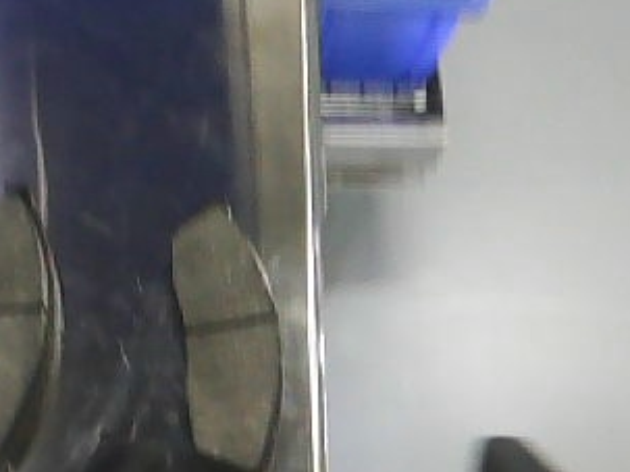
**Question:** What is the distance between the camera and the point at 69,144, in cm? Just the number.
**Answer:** 40.6

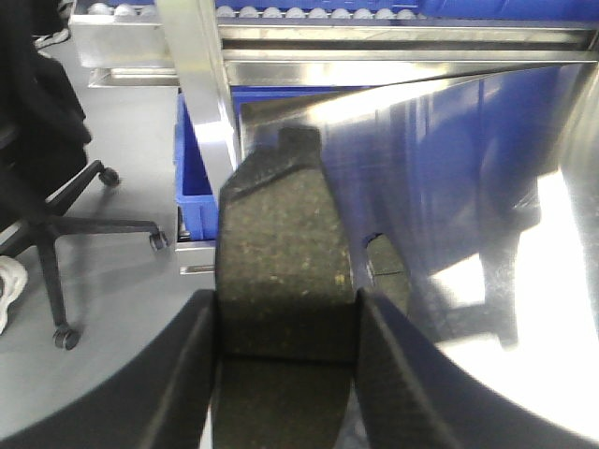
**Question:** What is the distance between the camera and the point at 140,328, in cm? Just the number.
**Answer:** 129.7

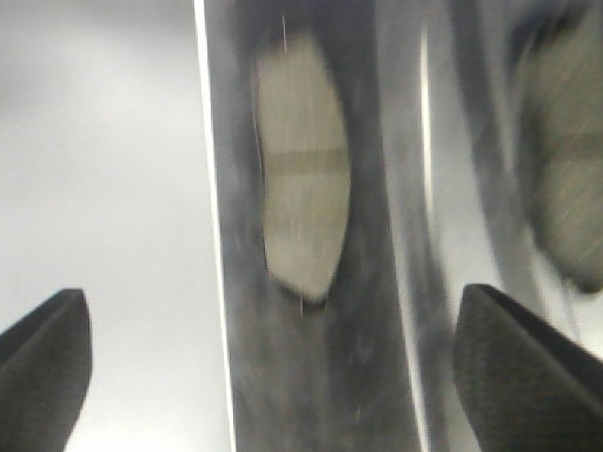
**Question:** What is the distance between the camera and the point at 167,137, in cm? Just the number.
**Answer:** 95.8

